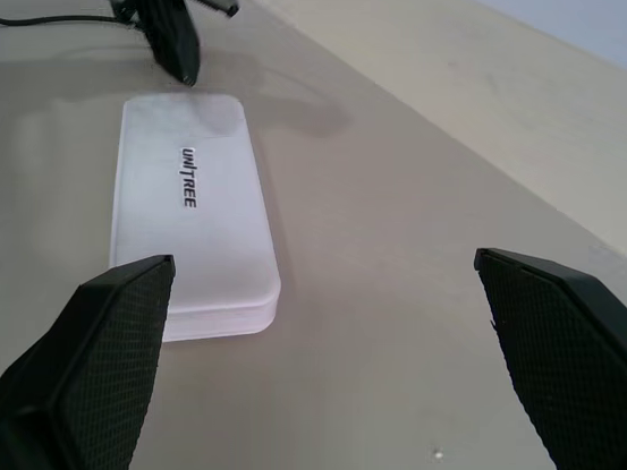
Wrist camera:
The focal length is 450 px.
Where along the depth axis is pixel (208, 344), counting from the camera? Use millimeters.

240

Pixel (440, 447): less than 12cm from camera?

no

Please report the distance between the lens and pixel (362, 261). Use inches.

11.8

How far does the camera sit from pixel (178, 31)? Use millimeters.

299

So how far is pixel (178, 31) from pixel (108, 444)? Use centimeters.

29.8

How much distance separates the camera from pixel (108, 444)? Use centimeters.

6.4

